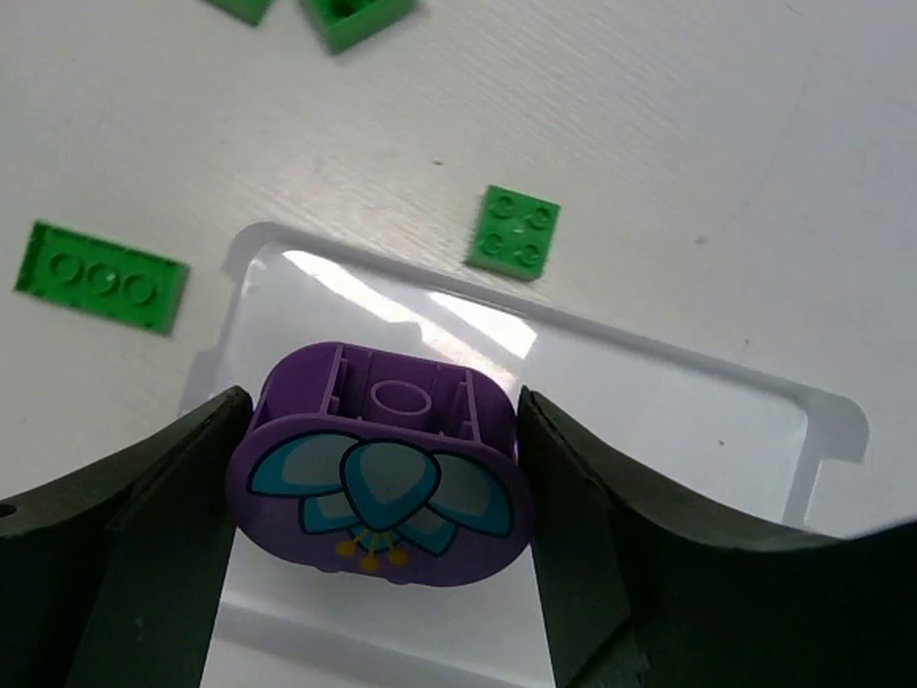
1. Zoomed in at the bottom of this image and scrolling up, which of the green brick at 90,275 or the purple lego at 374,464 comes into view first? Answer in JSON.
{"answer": "the purple lego"}
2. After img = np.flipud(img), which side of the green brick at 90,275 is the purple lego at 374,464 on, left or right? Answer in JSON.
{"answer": "right"}
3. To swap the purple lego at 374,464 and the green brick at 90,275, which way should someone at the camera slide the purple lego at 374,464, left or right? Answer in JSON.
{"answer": "left"}
